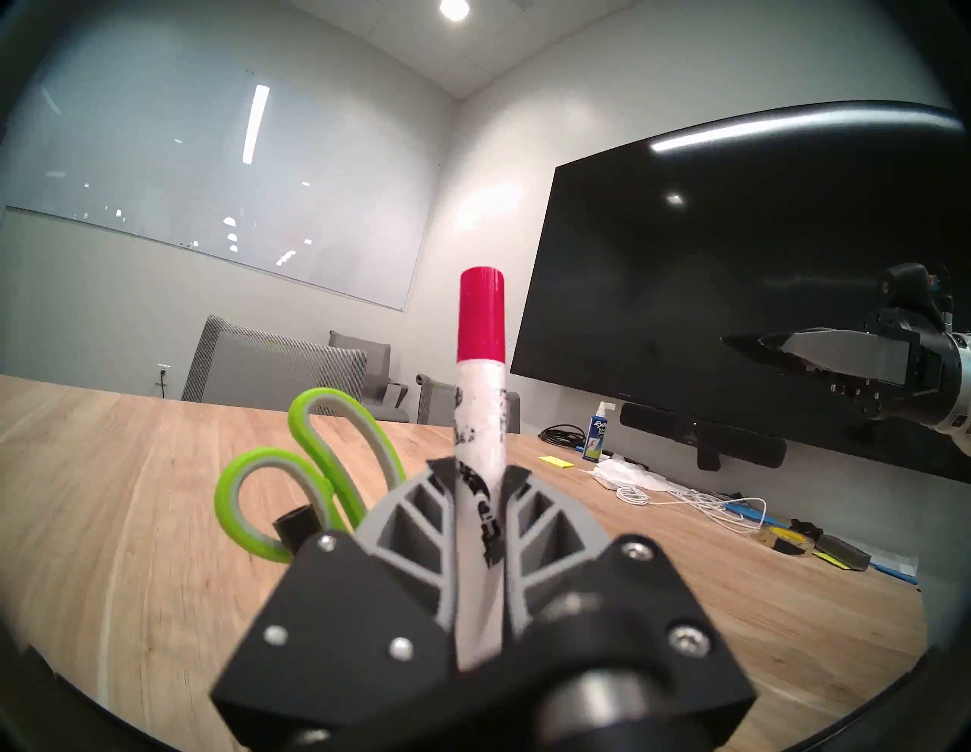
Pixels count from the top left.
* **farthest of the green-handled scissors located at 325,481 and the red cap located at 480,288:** green-handled scissors
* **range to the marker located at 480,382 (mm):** 117
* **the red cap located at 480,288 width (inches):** 0.6
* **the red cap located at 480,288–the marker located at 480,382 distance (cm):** 3.2
